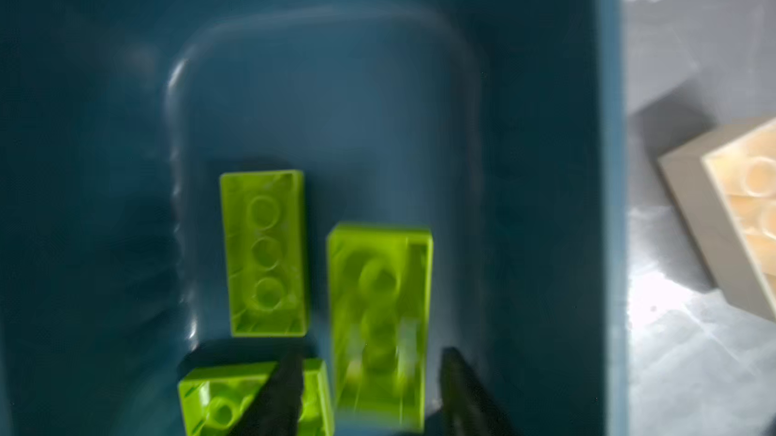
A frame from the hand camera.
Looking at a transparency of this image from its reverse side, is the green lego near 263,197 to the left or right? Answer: Right.
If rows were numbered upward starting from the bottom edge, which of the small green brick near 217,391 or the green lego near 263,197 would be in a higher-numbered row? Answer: The green lego.
